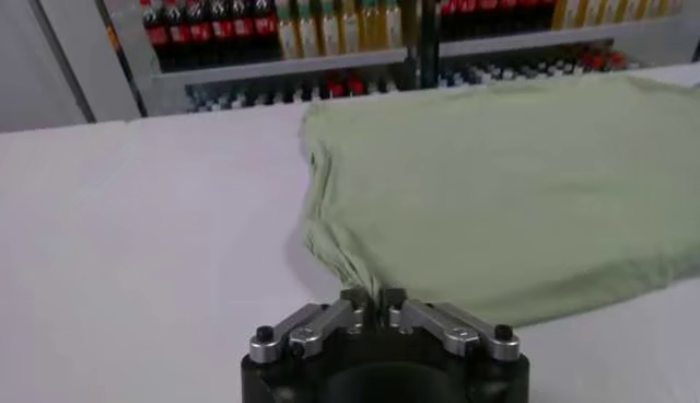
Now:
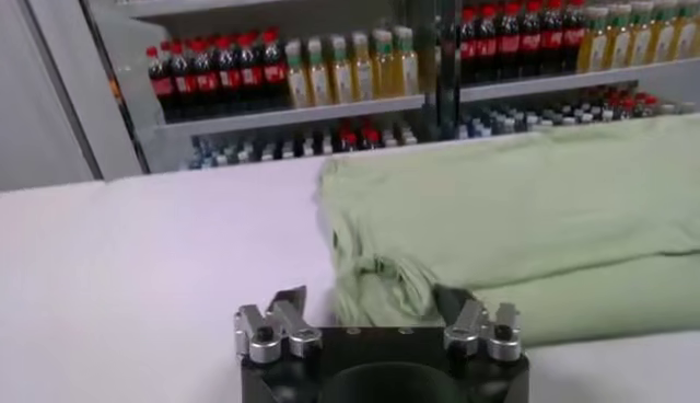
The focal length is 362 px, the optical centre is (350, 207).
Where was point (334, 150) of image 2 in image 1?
[321, 100]
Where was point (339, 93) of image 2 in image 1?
[327, 46]
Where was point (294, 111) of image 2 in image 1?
[284, 62]
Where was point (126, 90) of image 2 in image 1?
[122, 38]
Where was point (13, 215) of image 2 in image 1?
[55, 146]
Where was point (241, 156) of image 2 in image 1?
[234, 105]
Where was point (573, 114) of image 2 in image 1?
[547, 70]
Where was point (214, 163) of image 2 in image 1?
[209, 110]
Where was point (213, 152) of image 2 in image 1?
[207, 101]
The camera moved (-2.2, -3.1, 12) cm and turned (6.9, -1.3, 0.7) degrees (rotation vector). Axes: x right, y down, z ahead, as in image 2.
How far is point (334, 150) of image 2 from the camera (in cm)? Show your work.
Match in image 1: (321, 100)
Lens distortion: small
Corrected for the turn = (321, 100) rotated by (-6.9, 1.3, -0.7) degrees = (329, 146)
Disparity in x = 329 - 334 = -5 px, too small to triangulate
Depth by eye ≈ 125.7 cm
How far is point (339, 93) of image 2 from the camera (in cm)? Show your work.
Match in image 1: (327, 46)
Lens distortion: small
Corrected for the turn = (327, 46) rotated by (-6.9, 1.3, -0.7) degrees = (334, 96)
Disparity in x = 334 - 339 = -5 px, too small to triangulate
Depth by eye ≈ 116.5 cm
